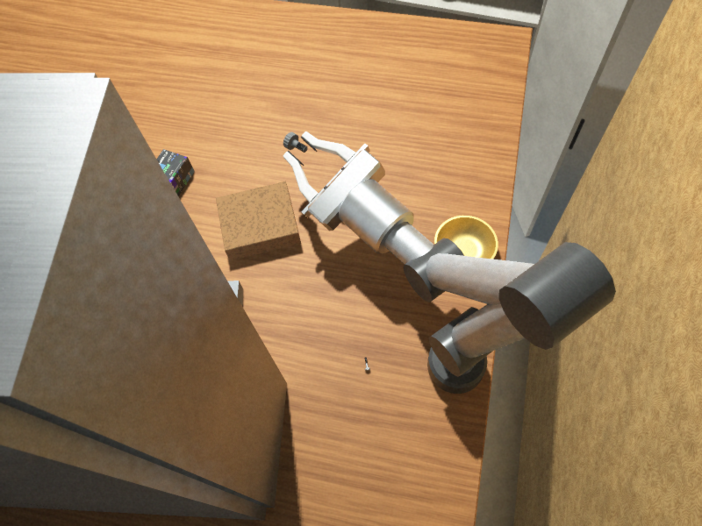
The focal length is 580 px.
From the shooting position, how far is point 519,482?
149.9 cm

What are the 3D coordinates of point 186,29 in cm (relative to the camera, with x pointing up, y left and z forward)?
(43.1, 30.3, 107.7)

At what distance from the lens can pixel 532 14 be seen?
1.43 m

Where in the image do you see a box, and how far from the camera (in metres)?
(257, 221), 0.844 metres

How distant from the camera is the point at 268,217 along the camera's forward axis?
2.775ft

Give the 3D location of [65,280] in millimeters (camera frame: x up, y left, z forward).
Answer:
(-7, 119, 243)

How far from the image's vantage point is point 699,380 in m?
0.63

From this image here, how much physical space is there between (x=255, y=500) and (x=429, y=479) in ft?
0.72

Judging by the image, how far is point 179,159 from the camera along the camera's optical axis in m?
0.90

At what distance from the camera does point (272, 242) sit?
32.99 inches

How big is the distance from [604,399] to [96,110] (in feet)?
2.96

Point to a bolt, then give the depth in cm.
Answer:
(293, 142), 81.4 cm

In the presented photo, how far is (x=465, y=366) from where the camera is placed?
2.134 ft

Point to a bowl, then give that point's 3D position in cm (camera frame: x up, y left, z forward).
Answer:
(469,236), at (3.9, -17.2, 84.6)

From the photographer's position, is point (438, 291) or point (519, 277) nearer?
point (519, 277)

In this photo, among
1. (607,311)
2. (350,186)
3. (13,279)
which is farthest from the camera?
(607,311)

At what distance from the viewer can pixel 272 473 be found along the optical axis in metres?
0.68

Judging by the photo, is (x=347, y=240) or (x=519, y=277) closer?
(x=519, y=277)

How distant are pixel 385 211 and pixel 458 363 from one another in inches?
8.08

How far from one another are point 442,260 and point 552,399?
2.594 feet
